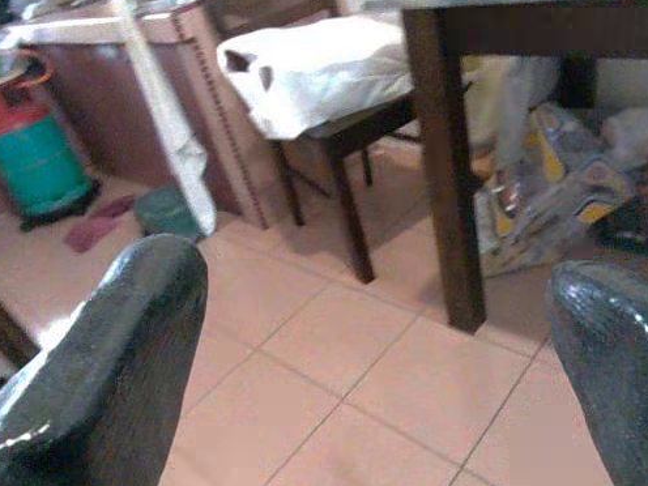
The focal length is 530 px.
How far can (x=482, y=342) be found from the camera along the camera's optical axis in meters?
1.080

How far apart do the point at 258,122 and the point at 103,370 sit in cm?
121.2

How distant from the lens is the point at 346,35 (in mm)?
1173

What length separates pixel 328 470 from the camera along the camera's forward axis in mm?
946

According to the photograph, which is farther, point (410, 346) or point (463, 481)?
point (410, 346)

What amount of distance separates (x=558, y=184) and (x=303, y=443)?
0.717 meters

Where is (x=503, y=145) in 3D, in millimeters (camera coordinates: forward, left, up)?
(1271, -441, 238)

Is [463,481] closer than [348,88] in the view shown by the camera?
Yes

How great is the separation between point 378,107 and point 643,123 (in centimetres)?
56.8

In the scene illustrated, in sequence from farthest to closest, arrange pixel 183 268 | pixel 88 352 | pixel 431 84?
pixel 431 84 > pixel 183 268 > pixel 88 352

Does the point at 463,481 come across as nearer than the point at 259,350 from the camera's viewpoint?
Yes

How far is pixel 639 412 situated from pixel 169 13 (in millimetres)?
1420

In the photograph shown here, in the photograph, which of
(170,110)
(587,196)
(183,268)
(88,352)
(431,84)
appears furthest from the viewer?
(170,110)

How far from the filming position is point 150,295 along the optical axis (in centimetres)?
7.7

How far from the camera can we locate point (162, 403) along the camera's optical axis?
7.9 centimetres

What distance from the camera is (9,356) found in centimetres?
100.6

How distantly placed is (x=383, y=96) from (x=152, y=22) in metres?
0.652

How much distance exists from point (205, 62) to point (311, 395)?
2.836 feet

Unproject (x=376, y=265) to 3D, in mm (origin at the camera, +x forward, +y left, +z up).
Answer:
(1363, -139, -58)

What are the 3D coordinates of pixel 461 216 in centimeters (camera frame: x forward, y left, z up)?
(93.2, -24.7, 4.8)

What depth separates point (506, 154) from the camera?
126.2 centimetres

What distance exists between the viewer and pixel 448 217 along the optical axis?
94.6 centimetres

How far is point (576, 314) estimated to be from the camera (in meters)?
0.087
